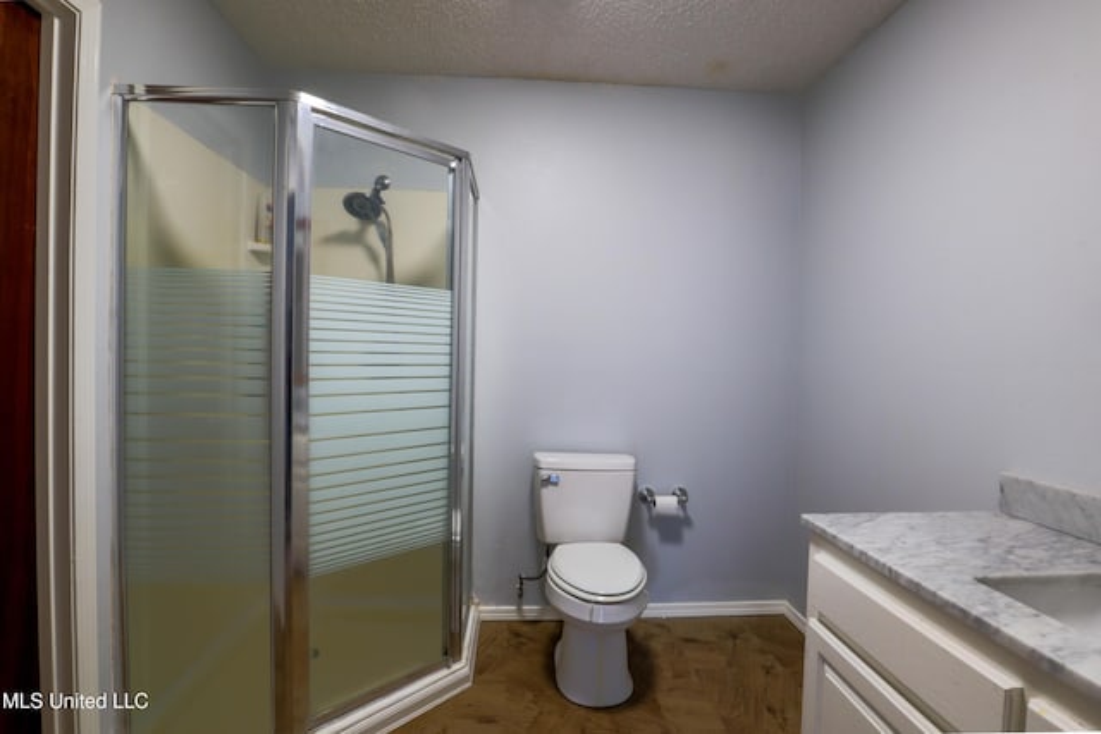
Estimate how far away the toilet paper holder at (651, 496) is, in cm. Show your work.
Opposite edges: (637, 496), (688, 496)
Real size ≈ 22.9 cm
Apparent size = 688 - 637 = 51 px
Focal length ≈ 430 px
Distance = focal length · real size / apparent size = 430 · 22.9 / 51 = 193.1 cm
